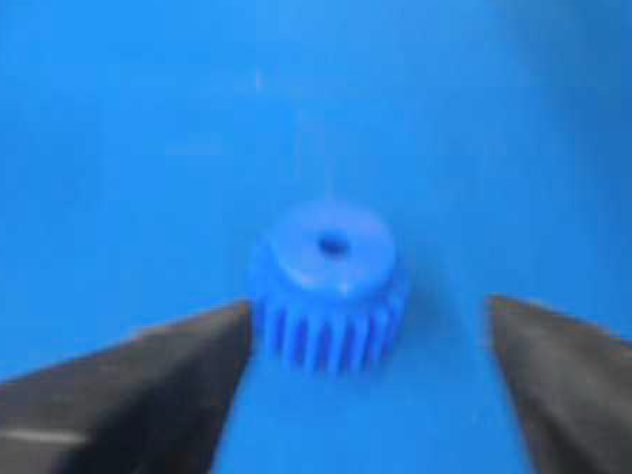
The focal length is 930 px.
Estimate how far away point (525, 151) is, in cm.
48.2
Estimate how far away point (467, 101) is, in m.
0.504
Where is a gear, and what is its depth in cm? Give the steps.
Position in the image: (328, 279)
Opposite edges: (328, 201), (328, 369)
Size in the image = 369 − 201 = 168 px
True size ≈ 6.8 cm
Distance = focal length × true size / size in the image = 930 × 6.8 / 168 = 37.6 cm
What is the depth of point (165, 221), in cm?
40.9
